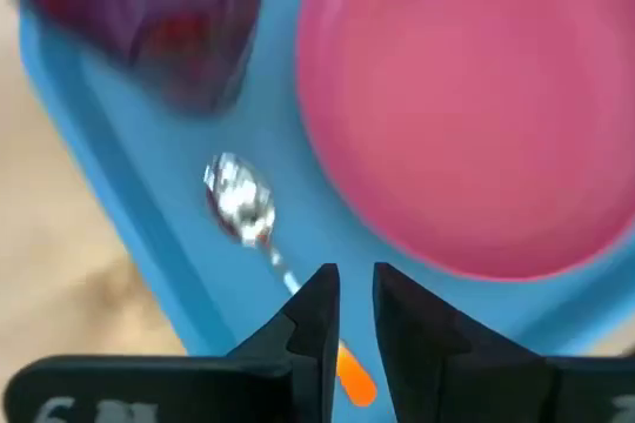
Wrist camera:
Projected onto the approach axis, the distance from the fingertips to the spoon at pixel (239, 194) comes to 14 centimeters.
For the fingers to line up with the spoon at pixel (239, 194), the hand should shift 6 centimeters left.
